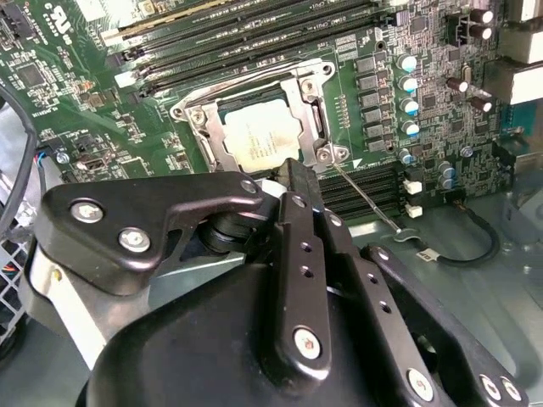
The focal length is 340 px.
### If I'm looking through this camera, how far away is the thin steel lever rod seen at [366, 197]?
Roughly 0.239 meters

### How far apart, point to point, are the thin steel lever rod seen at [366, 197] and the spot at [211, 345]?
Roughly 0.197 meters

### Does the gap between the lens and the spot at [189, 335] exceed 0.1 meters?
No

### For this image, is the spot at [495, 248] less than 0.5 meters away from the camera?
Yes

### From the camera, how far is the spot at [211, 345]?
Roughly 0.061 meters

